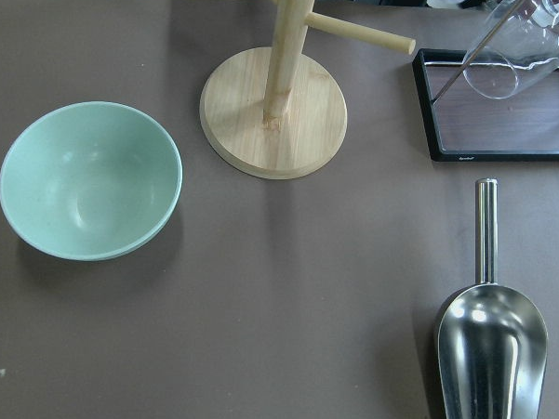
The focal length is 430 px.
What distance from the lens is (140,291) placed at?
14.32 inches

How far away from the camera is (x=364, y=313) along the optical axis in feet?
1.252

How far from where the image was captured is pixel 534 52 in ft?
1.232

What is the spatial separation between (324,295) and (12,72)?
1.204 ft

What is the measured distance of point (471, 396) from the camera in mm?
346

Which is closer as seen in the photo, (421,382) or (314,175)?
(421,382)

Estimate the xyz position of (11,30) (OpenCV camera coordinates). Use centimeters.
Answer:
(-26.9, -18.1, 43.5)

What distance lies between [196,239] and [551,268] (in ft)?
1.133

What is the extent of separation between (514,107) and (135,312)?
44.9 cm

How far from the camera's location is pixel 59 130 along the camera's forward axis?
355 millimetres

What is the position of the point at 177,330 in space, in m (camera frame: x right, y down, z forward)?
(-0.085, 0.100, 0.357)

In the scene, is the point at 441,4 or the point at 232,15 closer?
the point at 232,15

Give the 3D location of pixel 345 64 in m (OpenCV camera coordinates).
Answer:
(0.073, -0.160, 0.474)

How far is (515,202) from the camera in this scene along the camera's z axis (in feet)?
1.449

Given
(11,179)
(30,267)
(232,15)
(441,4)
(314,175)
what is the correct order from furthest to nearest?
(441,4) > (232,15) > (314,175) > (30,267) > (11,179)

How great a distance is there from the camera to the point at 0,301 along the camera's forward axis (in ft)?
1.139

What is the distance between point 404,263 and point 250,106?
21.3cm

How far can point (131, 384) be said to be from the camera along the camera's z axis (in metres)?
0.338

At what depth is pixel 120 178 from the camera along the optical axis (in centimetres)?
38.3

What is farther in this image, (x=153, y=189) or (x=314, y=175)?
(x=314, y=175)

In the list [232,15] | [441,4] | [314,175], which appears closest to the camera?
[314,175]

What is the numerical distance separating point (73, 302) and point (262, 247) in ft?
0.534

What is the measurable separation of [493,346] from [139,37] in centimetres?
45.1
